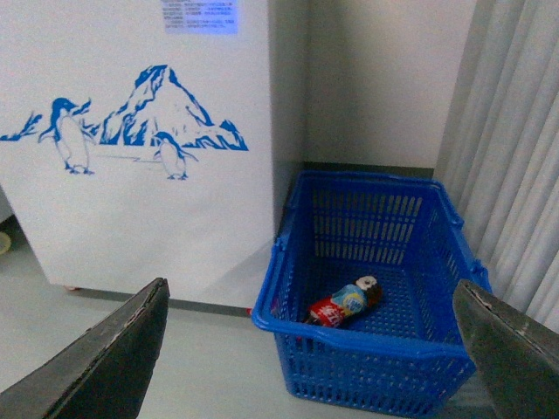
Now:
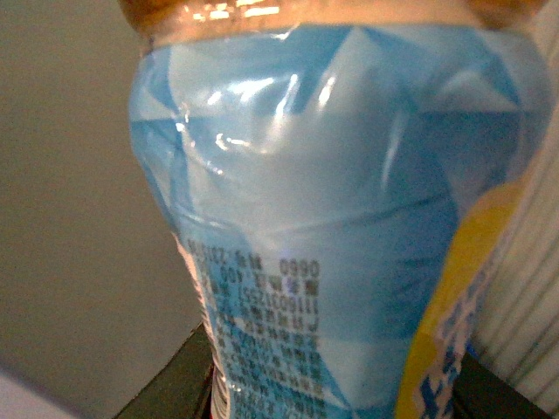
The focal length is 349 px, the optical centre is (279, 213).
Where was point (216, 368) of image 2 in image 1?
on the gripper
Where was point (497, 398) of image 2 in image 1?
on the gripper
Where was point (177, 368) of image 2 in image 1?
on the gripper
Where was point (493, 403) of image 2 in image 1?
on the gripper
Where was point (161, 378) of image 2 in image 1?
on the gripper
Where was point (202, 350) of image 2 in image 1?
on the gripper
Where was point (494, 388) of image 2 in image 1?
on the gripper
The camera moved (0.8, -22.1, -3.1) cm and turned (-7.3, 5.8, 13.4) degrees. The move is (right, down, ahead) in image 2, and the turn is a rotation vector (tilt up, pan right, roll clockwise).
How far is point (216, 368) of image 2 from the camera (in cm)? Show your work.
In image 1: it moves with the camera, so can't triangulate
Depth ≈ 6.9 cm
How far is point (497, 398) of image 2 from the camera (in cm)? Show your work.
In image 1: it moves with the camera, so can't triangulate
Depth ≈ 6.1 cm
